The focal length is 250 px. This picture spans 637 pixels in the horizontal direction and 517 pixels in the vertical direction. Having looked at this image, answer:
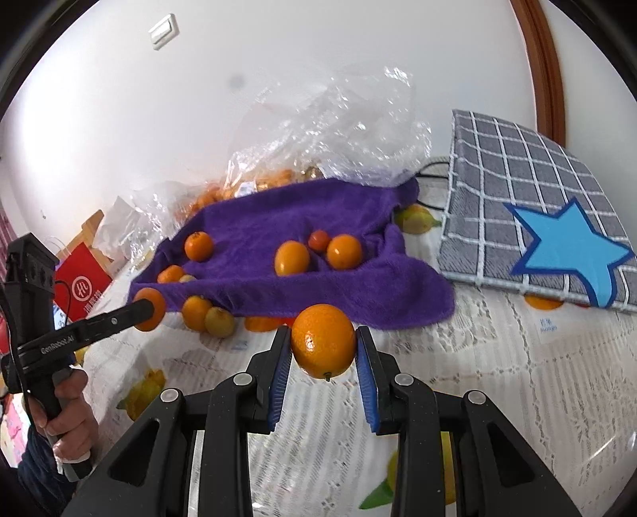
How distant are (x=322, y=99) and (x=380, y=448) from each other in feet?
1.606

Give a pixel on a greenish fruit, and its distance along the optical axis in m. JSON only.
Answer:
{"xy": [220, 321], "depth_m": 0.196}

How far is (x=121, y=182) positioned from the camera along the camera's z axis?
620mm

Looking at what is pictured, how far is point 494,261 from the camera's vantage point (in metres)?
0.156

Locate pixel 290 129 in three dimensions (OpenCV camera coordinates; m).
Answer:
(-0.063, -0.269, 0.411)

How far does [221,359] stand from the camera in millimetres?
187

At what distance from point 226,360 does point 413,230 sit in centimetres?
22.7

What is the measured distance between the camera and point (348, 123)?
1.065ft

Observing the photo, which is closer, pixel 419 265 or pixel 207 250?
pixel 419 265

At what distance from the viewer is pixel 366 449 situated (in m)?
0.109

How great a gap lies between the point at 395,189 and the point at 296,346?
8.68 inches

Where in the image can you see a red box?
(82, 286)

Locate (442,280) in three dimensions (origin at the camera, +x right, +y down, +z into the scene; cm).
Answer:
(8.8, 0.7, 16.5)

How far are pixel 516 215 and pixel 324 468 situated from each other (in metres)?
0.273

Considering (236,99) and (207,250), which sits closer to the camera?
(207,250)

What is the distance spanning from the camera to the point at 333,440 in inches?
4.68

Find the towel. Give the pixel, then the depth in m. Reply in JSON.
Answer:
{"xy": [319, 286], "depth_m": 0.179}

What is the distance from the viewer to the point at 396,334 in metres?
0.165

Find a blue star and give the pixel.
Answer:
(538, 215)

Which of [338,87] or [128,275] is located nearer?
[338,87]

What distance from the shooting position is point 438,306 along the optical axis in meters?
0.160
